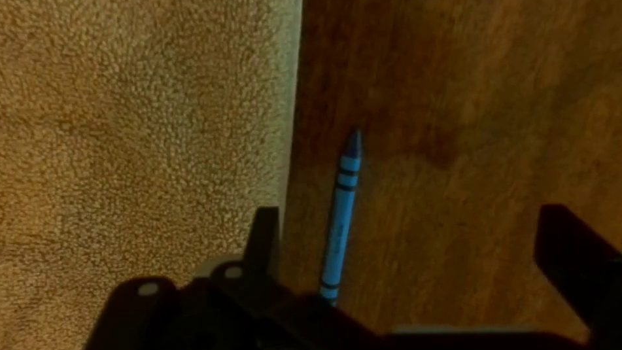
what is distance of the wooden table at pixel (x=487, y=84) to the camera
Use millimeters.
187 mm
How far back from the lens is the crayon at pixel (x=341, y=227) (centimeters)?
20.3 cm
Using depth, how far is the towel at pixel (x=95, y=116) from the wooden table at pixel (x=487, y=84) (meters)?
0.152 m
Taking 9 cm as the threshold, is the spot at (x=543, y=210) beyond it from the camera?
Yes
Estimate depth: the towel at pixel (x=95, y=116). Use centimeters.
18.3 cm
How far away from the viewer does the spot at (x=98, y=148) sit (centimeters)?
18.7 cm
